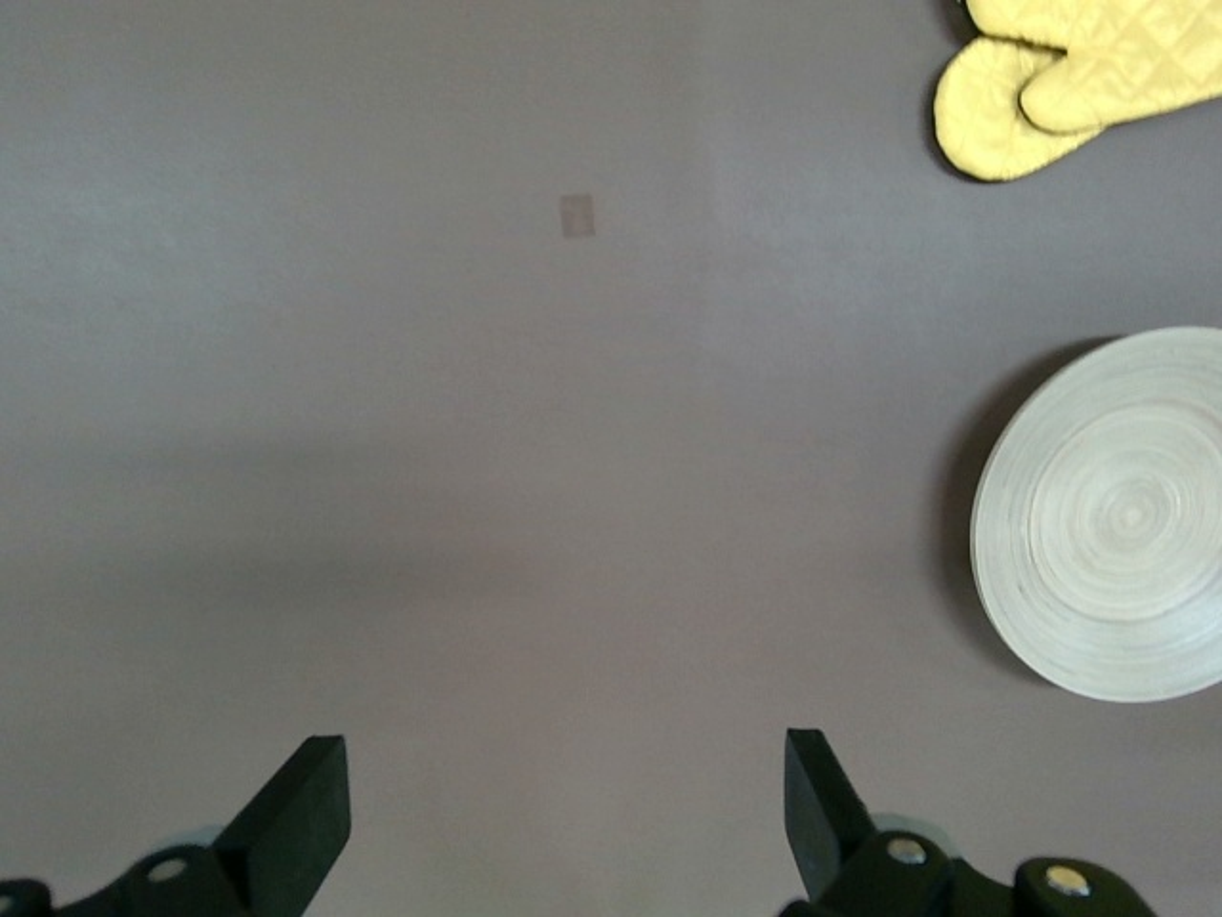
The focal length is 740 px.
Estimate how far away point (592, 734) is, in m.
0.620
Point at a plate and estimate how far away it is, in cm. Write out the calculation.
Location: (1096, 514)
Edge pixels: (1096, 350), (1096, 698)
Apparent size = 698 − 350 = 348 px
Real size ≈ 28.3 cm
Depth = focal length × real size / apparent size = 740 × 28.3 / 348 = 60.2 cm
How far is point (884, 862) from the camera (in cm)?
10.2
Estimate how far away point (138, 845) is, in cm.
61.9
